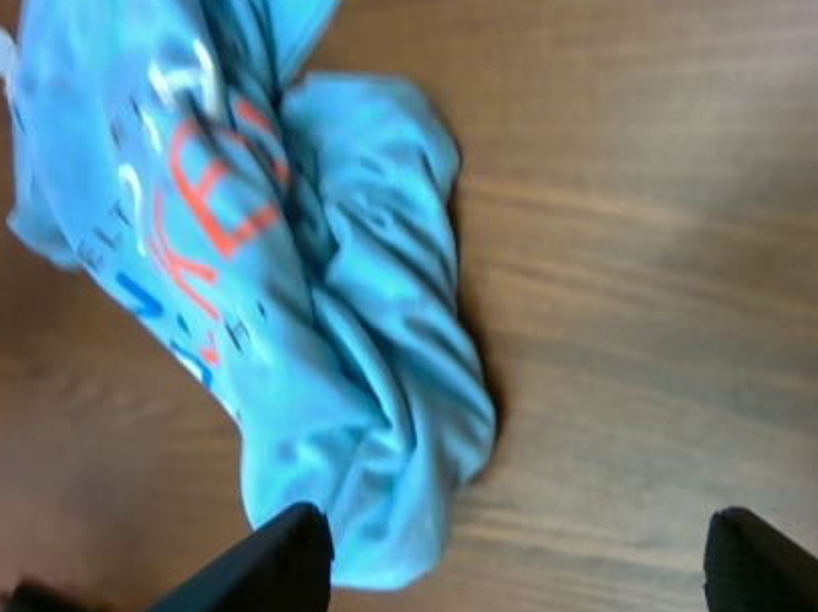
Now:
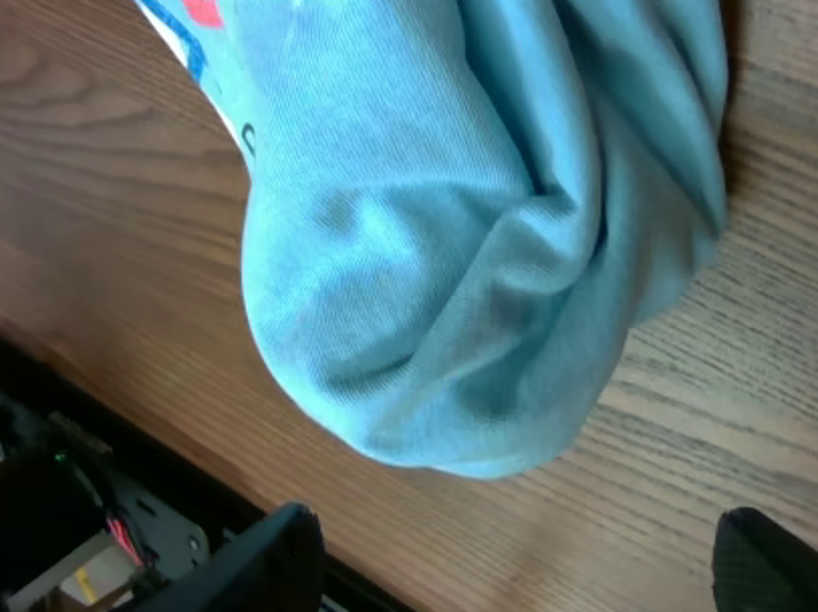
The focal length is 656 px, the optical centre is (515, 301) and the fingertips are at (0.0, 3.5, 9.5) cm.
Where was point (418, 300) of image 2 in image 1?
[330, 485]
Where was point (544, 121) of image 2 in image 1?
[375, 389]
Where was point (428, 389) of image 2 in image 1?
[343, 530]
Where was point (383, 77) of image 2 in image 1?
[297, 387]
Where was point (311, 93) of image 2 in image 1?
[262, 396]
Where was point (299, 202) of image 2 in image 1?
[266, 449]
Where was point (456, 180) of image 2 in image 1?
[342, 423]
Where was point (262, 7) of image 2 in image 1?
[240, 366]
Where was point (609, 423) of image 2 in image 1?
[483, 550]
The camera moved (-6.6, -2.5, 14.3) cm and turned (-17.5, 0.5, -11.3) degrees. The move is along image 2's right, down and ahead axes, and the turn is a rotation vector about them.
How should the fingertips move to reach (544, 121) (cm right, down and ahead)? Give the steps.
Same point in image 1: (375, 389)
Lens distortion: small
Without the rotation = (375, 389) rotated by (17.5, -0.5, 11.3) degrees = (372, 158)
Shift in x = 372 − 544 = -172 px
Pixels from centre = 372 − 515 = -143 px
Depth = (focal length × move right − pixels from centre × move ahead) / shift = (656 × (-6.6) − (-143) × 14.3) / (-172) = (-4329.6 − (-2044.9)) / (-172) = -2284.7 / (-172) = 13.3 cm
Right of the camera = (x − centre x) × depth / focal length = (544 − 515) × 13.3 / 656 = 0.6 cm
Down from the camera = (y − centre y) × depth / focal length = (121 − 301) × 13.3 / 656 = -3.6 cm
Offset = (right, down, depth) − fingertips = (0.6, -3.6, 13.3) − (0.0, 3.5, 9.5) = (0.6, -7.1, 3.8) cm
If I closed now, would that point be between the fingertips? no
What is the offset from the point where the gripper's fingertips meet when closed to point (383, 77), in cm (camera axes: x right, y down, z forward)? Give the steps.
Same point in image 1: (297, 387)
Lens distortion: small
Without the rotation = (297, 387) rotated by (17.5, -0.5, 11.3) degrees = (294, 140)
Shift in x = 294 − 383 = -89 px
Pixels from centre = 294 − 515 = -221 px
Depth = (focal length × move right − pixels from centre × move ahead) / shift = (656 × (-6.6) − (-221) × 14.3) / (-89) = (-4329.6 − (-3160.3)) / (-89) = -1169.3 / (-89) = 13.1 cm
Right of the camera = (x − centre x) × depth / focal length = (383 − 515) × 13.1 / 656 = -2.6 cm
Down from the camera = (y − centre y) × depth / focal length = (77 − 301) × 13.1 / 656 = -4.5 cm
Offset = (right, down, depth) − fingertips = (-2.6, -4.5, 13.1) − (0.0, 3.5, 9.5) = (-2.6, -8.0, 3.6) cm
If I closed now, would that point be between the fingertips? no
